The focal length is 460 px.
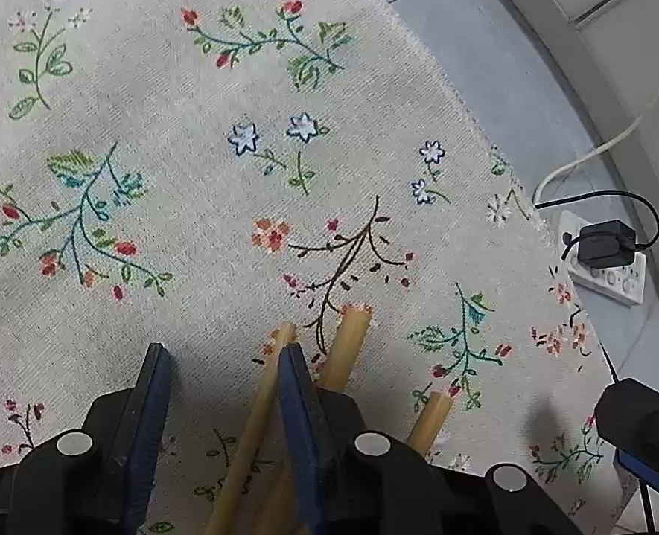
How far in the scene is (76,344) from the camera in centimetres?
11.1

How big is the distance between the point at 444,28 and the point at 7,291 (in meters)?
0.547

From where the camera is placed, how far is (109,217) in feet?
0.382

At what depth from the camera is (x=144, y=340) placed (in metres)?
0.118

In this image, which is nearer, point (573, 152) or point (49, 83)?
point (49, 83)

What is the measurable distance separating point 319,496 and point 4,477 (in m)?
0.055

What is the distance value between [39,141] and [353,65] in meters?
0.102

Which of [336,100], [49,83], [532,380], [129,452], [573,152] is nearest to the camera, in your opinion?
[129,452]

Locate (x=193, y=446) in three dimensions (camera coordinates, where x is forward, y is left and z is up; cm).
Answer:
(12.1, 3.7, -5.3)

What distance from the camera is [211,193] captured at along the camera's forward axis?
127 mm

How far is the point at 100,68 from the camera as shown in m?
0.116

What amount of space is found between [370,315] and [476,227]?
51 millimetres

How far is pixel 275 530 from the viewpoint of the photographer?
127 mm

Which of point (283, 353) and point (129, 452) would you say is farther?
point (283, 353)

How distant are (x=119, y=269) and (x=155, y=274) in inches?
0.40

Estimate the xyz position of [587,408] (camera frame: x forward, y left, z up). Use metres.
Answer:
(0.173, -0.117, -0.061)

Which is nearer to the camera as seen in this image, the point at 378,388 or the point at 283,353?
the point at 283,353

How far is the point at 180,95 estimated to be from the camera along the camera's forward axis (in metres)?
0.125

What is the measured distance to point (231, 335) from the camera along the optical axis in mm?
127

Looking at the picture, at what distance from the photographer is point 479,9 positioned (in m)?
0.523

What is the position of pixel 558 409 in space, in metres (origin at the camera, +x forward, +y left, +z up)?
(0.167, -0.097, -0.058)

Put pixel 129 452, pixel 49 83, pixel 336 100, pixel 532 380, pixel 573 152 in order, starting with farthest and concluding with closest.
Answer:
pixel 573 152, pixel 532 380, pixel 336 100, pixel 49 83, pixel 129 452

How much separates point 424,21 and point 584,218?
32.3cm
